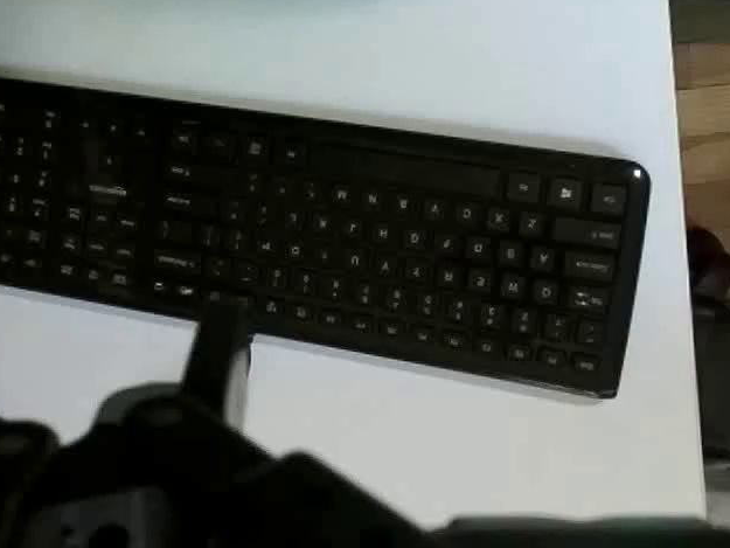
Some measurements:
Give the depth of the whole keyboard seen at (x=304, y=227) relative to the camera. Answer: 52.7 cm
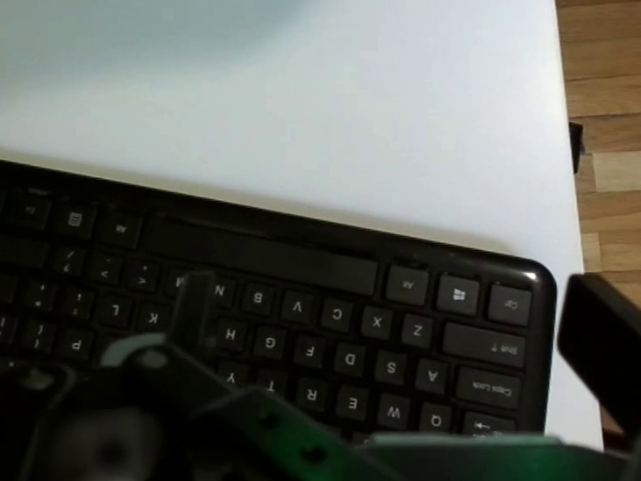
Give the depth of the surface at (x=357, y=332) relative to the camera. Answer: 30.5 cm
